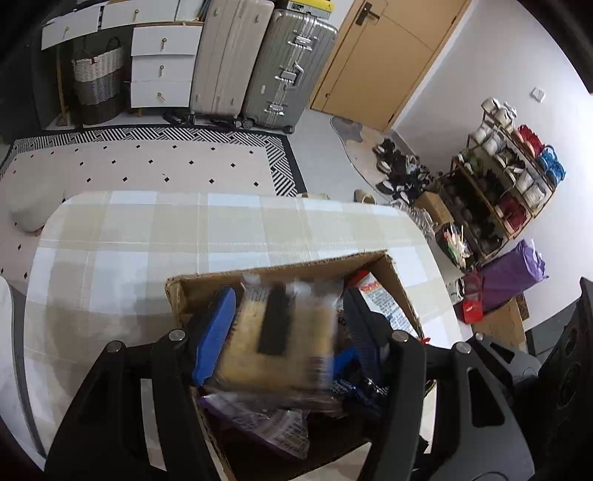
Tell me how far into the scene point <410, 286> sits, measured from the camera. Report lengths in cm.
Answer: About 31.8 cm
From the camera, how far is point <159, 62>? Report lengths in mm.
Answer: About 731 mm
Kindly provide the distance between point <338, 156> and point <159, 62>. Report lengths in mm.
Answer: About 1187 mm
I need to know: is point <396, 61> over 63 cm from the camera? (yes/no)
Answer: Yes
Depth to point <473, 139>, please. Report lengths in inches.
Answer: About 42.2 in
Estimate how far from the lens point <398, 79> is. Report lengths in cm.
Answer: About 158.5 cm
